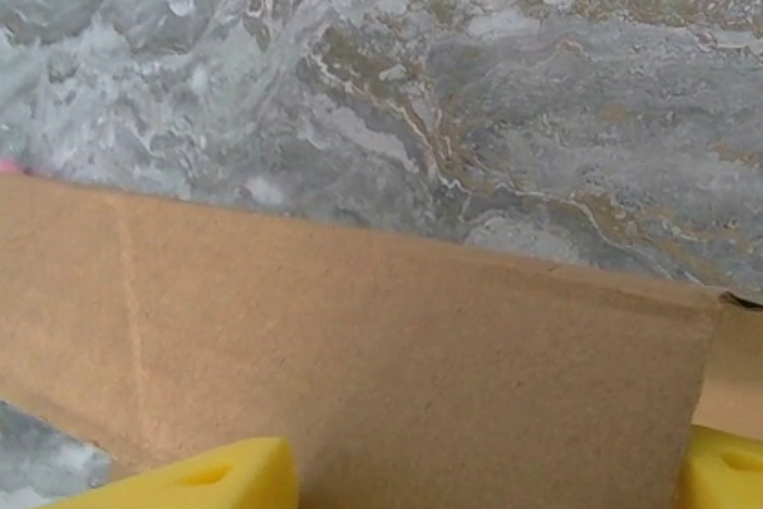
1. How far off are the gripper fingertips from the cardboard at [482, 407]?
About 0.6 inches from the cardboard at [482, 407].
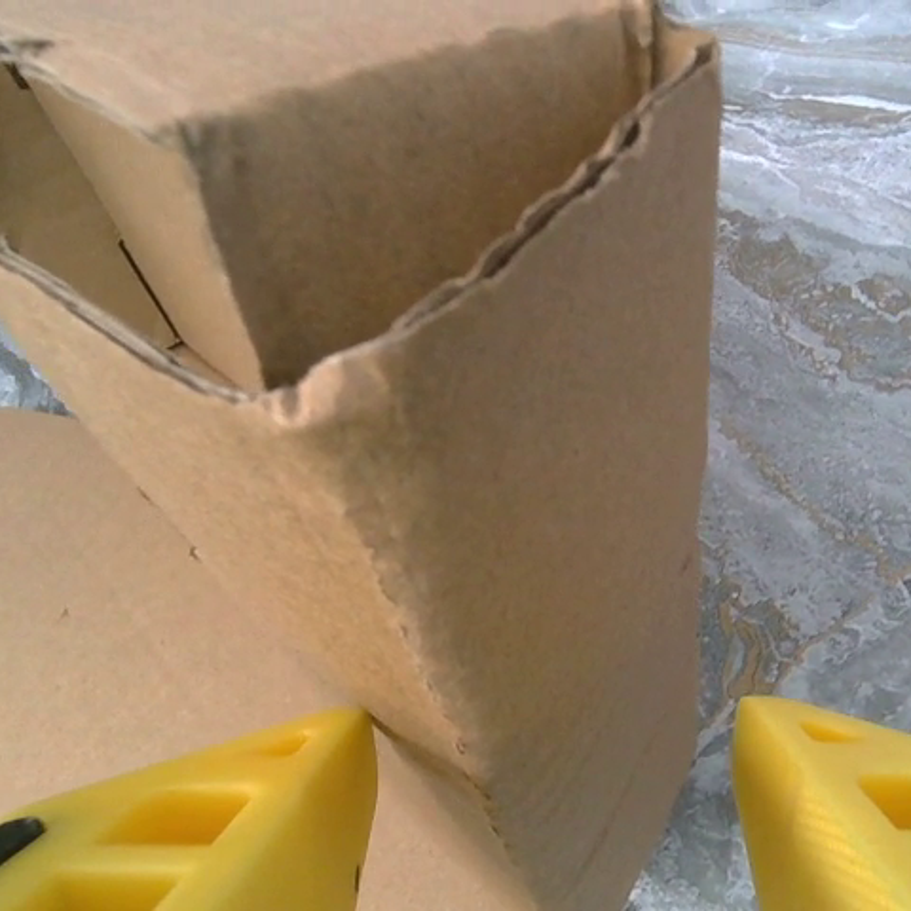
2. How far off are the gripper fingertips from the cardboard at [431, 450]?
About 2.1 inches from the cardboard at [431, 450].
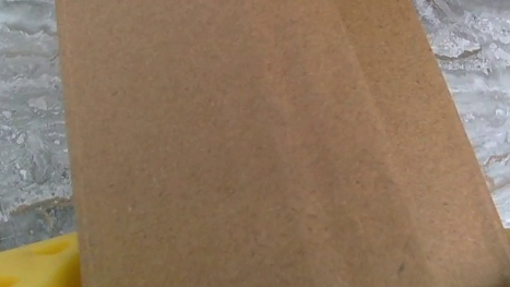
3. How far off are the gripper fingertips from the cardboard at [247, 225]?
About 1.3 inches from the cardboard at [247, 225].
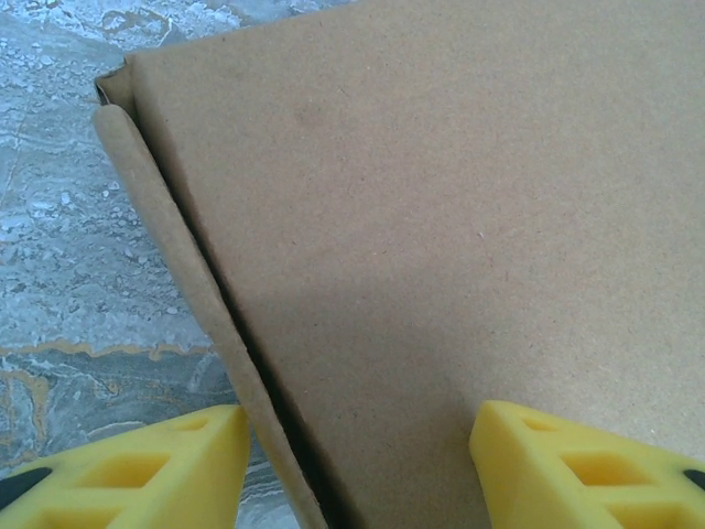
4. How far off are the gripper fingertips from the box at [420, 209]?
About 2.0 inches from the box at [420, 209].
